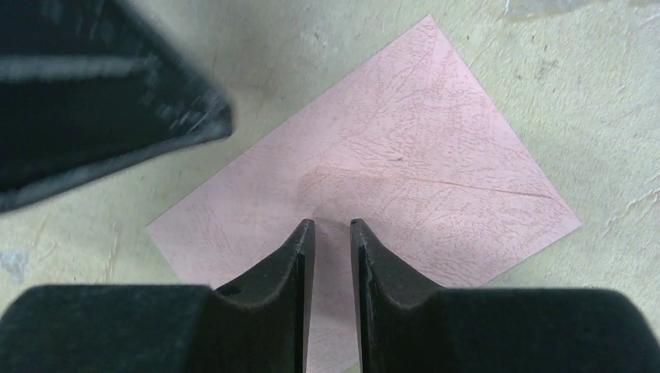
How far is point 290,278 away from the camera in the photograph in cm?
9.3

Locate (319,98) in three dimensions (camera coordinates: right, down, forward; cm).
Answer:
(-0.8, -4.1, 15.0)

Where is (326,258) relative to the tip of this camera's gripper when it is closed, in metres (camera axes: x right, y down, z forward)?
(-0.003, 0.005, 0.008)

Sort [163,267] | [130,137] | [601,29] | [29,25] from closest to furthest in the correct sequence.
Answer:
[29,25], [130,137], [601,29], [163,267]

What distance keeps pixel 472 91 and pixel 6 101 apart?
0.148 meters

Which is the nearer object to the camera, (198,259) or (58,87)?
(58,87)

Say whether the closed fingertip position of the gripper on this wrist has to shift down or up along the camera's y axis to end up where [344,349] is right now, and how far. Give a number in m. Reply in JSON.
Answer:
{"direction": "down", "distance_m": 0.049}

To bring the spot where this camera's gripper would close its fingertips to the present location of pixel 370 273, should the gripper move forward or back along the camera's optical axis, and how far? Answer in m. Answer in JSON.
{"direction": "back", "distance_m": 0.052}

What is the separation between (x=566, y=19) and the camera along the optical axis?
0.138 metres

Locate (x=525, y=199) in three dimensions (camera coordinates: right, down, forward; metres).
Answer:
(0.082, 0.004, 0.145)

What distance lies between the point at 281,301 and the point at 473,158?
10.9 cm

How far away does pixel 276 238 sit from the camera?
0.158m

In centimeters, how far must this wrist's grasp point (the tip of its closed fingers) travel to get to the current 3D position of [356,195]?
2.7

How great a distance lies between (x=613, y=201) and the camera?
0.143 meters

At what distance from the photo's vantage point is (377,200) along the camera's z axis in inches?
5.93

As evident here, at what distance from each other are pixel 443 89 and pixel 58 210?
0.641ft

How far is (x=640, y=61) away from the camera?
13.7cm

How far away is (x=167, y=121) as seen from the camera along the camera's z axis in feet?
0.315

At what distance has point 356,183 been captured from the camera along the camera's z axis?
0.496ft

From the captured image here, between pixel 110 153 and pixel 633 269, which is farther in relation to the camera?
pixel 633 269

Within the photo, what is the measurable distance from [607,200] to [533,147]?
0.039 m

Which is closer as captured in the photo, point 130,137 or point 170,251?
point 130,137

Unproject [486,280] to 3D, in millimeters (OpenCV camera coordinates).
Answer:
(67, 40, 149)

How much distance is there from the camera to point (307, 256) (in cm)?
12.8

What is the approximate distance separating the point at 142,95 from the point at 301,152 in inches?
2.91

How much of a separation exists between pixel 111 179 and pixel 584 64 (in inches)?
8.69

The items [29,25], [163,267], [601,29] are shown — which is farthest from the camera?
[163,267]
